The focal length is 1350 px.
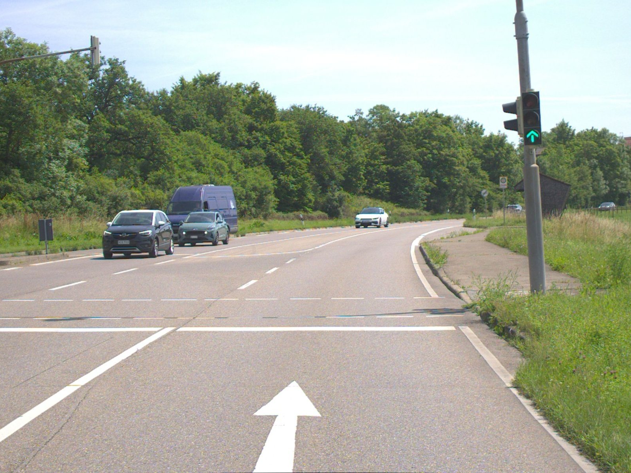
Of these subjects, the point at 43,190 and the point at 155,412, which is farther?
the point at 43,190

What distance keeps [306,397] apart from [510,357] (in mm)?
3524

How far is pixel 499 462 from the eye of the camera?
8.22m

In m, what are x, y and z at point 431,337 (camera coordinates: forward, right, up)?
(15.80, 1.36, -1.18)

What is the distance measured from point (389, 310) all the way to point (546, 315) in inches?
221

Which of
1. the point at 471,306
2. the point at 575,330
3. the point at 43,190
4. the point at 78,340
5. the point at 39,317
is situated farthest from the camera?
the point at 43,190

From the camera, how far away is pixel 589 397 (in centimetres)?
954

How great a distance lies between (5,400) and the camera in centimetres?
1069

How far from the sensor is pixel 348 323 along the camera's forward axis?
1782cm

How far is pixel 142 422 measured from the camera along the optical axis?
9.64 metres

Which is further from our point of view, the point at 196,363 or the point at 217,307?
the point at 217,307

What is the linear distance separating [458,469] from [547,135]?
13.0 meters

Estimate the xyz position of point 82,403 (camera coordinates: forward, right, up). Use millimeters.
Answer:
(10619, -1830, -1299)

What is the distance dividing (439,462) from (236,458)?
124 cm

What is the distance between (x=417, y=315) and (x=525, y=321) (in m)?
3.37

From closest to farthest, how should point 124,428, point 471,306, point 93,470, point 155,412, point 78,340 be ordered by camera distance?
point 93,470 < point 124,428 < point 155,412 < point 78,340 < point 471,306

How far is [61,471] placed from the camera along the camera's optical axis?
26.0 feet

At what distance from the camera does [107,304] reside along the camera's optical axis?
21.6 m

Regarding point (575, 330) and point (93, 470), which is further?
point (575, 330)

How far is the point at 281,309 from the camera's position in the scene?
20309mm

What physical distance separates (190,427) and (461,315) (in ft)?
32.1

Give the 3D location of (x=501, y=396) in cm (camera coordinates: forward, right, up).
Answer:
(1110, 153, -130)

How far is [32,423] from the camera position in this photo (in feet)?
31.7
